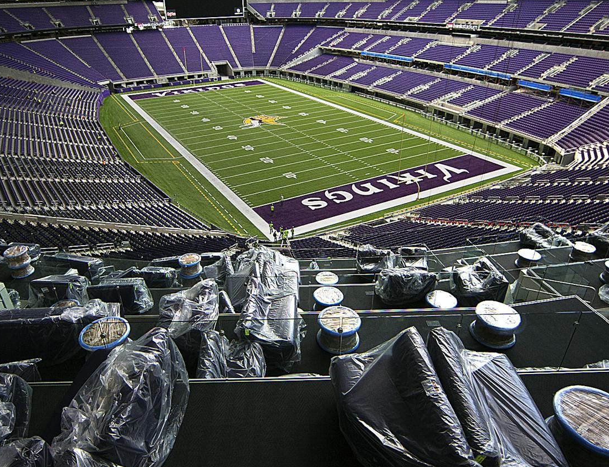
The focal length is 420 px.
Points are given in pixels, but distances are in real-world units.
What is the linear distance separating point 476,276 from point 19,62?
164ft

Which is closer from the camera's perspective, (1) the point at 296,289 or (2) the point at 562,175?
(1) the point at 296,289

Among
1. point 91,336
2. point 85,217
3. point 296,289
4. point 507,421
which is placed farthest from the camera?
point 85,217

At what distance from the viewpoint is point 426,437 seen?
2.93 meters

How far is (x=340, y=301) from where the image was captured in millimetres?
7140

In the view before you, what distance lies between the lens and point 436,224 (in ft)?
60.0

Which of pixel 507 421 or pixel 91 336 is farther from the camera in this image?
pixel 91 336

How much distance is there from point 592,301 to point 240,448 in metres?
6.81

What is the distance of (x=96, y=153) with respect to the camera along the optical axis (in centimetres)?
2797

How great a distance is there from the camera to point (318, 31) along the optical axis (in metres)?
58.5

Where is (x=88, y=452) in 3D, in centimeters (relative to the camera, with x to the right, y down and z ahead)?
(-159, 162, 302)

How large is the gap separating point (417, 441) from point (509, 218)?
54.1ft

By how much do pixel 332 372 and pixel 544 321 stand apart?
3.27 m

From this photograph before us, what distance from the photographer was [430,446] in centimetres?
288

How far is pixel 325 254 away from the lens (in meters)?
15.3

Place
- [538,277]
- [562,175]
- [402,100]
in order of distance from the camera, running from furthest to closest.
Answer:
[402,100] > [562,175] > [538,277]

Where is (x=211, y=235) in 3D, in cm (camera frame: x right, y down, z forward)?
(-406, 11, 1810)

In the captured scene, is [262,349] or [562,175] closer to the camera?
[262,349]

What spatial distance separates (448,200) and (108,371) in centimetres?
2230

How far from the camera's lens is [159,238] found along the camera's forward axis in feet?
54.0

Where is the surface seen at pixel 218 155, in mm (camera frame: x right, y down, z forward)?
(-6171, -5545, 29480)

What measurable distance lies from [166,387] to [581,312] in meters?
5.16

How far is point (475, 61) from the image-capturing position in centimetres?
4022
